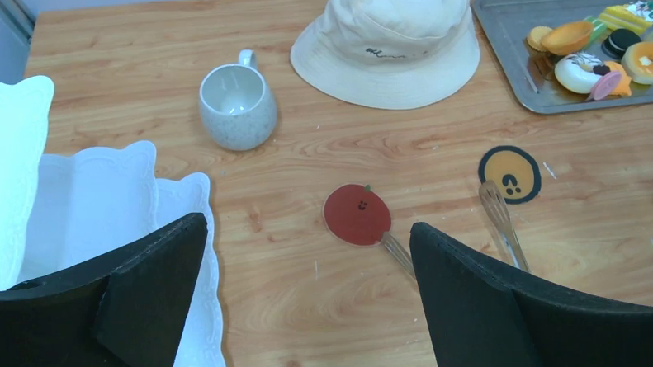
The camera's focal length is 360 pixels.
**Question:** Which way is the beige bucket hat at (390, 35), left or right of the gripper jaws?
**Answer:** right

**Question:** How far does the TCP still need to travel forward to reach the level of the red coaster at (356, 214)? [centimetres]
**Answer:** 17.6 cm

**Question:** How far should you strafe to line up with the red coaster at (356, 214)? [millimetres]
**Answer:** right by 56 mm

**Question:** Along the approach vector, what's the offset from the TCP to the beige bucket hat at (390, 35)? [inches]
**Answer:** 13.9 in

